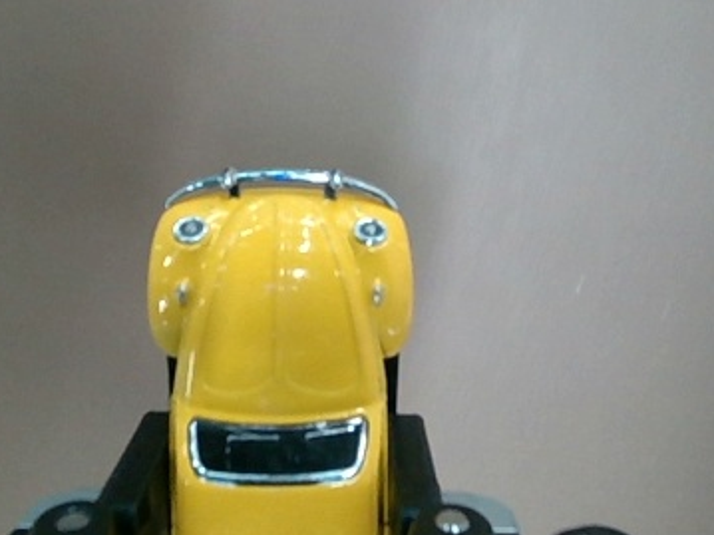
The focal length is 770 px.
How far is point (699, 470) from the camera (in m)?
0.329
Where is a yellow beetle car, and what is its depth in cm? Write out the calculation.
Location: (281, 267)
Opposite edges: (172, 401), (386, 401)
Apparent size = 386 − 172 = 214 px
Real size ≈ 3.5 cm
Distance from the camera = focal length × real size ÷ apparent size = 770 × 3.5 ÷ 214 = 12.6 cm
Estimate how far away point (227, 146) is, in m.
0.339
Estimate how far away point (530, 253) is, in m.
0.331
